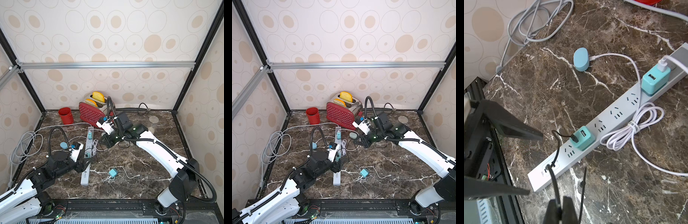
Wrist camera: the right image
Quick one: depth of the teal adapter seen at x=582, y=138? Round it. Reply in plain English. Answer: The teal adapter seen at x=582, y=138 has a depth from the camera of 0.28 m.
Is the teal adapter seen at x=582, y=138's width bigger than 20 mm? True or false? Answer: true
